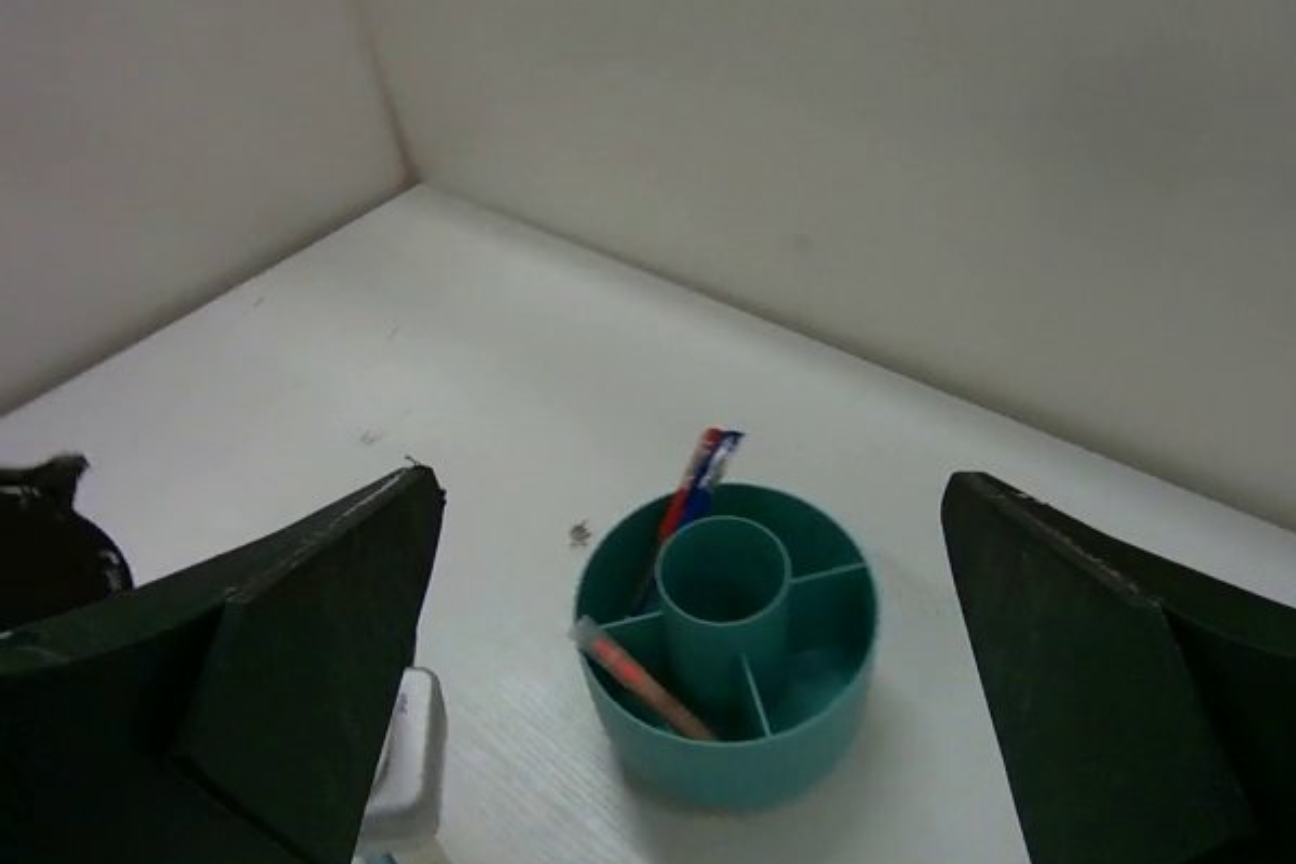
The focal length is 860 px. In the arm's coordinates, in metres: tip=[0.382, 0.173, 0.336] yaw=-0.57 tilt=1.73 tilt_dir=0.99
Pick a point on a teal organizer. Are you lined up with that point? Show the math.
Teal organizer: at (737, 648)
Spot straight below the gripper: below the image
Gap right in the image: about 0.005 m
Gap up in the image: about 0.116 m
Image right, in the arm's axes = (cos(yaw), sin(yaw)) = (cos(-0.57), sin(-0.57)) = (0.842, -0.540)
Image up, in the arm's axes = (-sin(yaw), cos(yaw)) = (0.540, 0.842)
Move = gap right * image right + gap up * image up = 0.005 * (0.842, -0.540) + 0.116 * (0.540, 0.842) = (0.067, 0.095) m
Goal = tip + move = (0.382, 0.173) + (0.067, 0.095) = (0.449, 0.268) m
Distance to move = sqrt(0.067^2 + 0.095^2) = 0.116 m
Lined up (within 0.02 m)? 0.116 >= 0.02, so no
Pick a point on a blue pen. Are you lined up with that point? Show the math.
Blue pen: at (701, 477)
Spot straight below the gripper: below the image
Gap right in the image: about -0.010 m
Gap up in the image: about 0.209 m
Image right, in the arm's axes = (cos(yaw), sin(yaw)) = (cos(-0.57), sin(-0.57)) = (0.842, -0.540)
Image up, in the arm's axes = (-sin(yaw), cos(yaw)) = (0.540, 0.842)
Move = gap right * image right + gap up * image up = -0.010 * (0.842, -0.540) + 0.209 * (0.540, 0.842) = (0.104, 0.181) m
Goal = tip + move = (0.382, 0.173) + (0.104, 0.181) = (0.486, 0.354) m
Distance to move = sqrt(0.104^2 + 0.181^2) = 0.209 m
Lined up (within 0.02 m)? 0.209 >= 0.02, so no
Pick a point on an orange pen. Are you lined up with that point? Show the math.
Orange pen: at (638, 674)
Spot straight below the gripper: below the image
Gap right in the image: about -0.041 m
Gap up in the image: about 0.113 m
Image right, in the arm's axes = (cos(yaw), sin(yaw)) = (cos(-0.57), sin(-0.57)) = (0.842, -0.540)
Image up, in the arm's axes = (-sin(yaw), cos(yaw)) = (0.540, 0.842)
Move = gap right * image right + gap up * image up = -0.041 * (0.842, -0.540) + 0.113 * (0.540, 0.842) = (0.026, 0.117) m
Goal = tip + move = (0.382, 0.173) + (0.026, 0.117) = (0.408, 0.290) m
Distance to move = sqrt(0.026^2 + 0.117^2) = 0.120 m
Lined up (within 0.02 m)? 0.120 >= 0.02, so no
